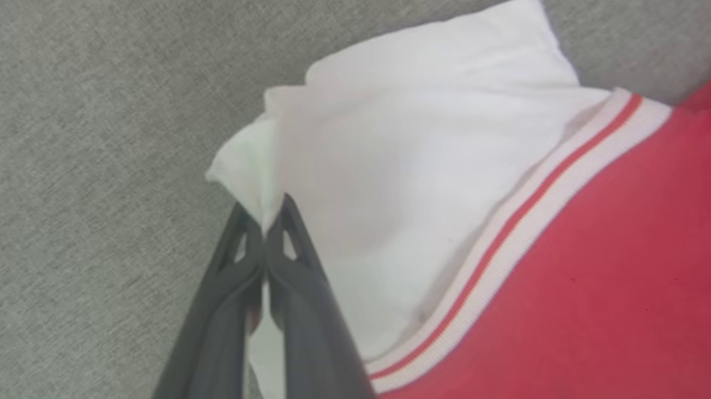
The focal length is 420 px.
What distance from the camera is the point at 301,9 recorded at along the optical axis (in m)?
0.131

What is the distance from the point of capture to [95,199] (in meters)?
0.128

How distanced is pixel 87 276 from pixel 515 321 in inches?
6.12

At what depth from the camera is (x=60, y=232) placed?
0.128 meters

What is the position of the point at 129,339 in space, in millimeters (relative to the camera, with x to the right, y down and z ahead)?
(-78, 49, 138)

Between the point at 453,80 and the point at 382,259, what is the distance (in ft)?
0.221

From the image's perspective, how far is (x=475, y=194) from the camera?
0.516 ft

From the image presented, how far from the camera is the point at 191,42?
0.415 feet

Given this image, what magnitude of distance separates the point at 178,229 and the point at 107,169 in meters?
0.031

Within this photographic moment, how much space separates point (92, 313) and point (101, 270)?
16 mm

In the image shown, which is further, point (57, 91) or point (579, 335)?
point (579, 335)

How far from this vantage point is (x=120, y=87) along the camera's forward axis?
12.5cm

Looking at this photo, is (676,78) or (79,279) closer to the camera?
(79,279)

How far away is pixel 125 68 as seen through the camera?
12.4cm

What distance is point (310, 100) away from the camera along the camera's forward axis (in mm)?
140

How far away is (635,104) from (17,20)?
0.212 metres

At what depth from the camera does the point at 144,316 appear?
137 millimetres

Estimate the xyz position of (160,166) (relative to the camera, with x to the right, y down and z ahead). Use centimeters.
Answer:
(-6.4, -1.1, 13.0)

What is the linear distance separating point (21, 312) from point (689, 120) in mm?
245

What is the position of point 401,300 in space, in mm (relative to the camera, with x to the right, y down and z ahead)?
(16, 36, 157)

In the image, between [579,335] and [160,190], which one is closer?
[160,190]
